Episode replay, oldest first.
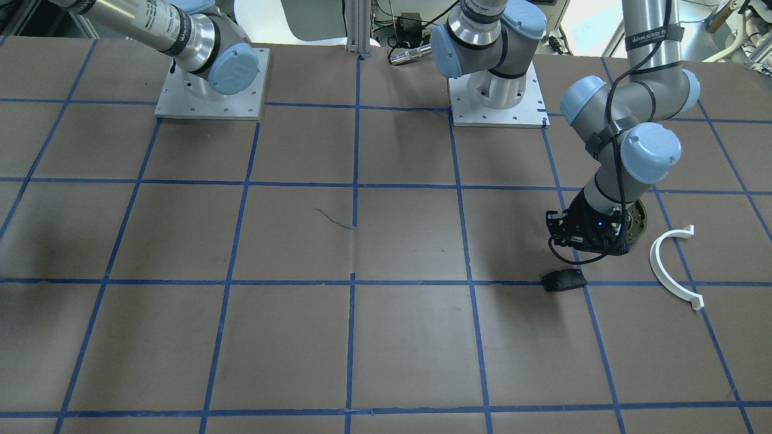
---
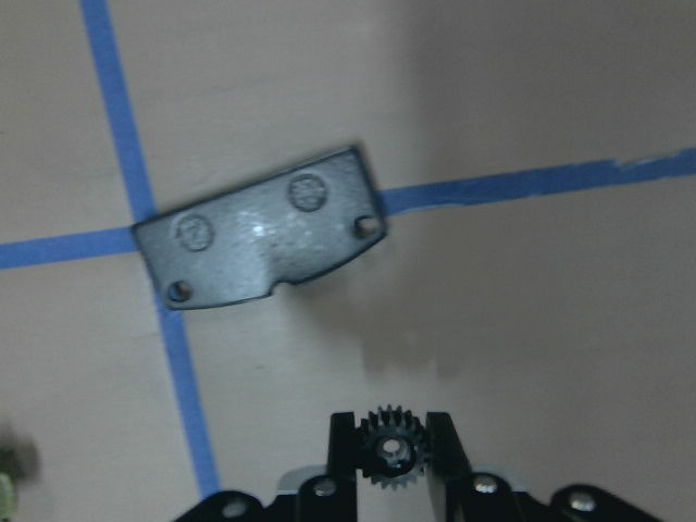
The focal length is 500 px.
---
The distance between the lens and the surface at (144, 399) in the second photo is 20.8 cm.
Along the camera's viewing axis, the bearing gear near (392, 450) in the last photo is 14.3 cm out.
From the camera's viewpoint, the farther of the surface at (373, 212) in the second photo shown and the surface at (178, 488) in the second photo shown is the surface at (178, 488) in the second photo shown.
